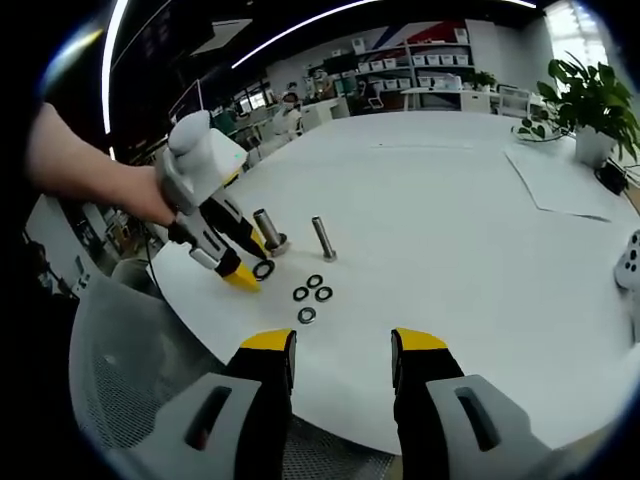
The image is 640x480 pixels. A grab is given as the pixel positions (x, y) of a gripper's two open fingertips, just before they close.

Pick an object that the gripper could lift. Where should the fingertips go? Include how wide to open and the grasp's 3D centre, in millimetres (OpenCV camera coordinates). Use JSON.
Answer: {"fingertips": [[312, 232], [335, 248]], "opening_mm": 47, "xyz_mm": [-12, 2, 241]}

